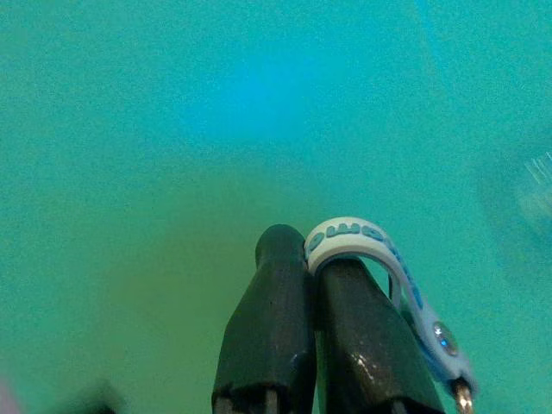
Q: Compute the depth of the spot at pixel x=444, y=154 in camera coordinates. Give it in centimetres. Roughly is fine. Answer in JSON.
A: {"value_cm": 12}
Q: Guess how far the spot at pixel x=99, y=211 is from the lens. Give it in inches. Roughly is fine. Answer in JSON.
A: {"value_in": 4}
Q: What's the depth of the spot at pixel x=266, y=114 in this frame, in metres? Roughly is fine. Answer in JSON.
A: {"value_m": 0.11}
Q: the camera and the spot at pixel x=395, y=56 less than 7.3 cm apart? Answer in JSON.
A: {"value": false}
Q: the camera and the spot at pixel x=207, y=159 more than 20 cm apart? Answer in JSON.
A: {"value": false}
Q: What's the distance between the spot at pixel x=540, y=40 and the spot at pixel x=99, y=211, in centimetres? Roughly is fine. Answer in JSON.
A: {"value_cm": 16}
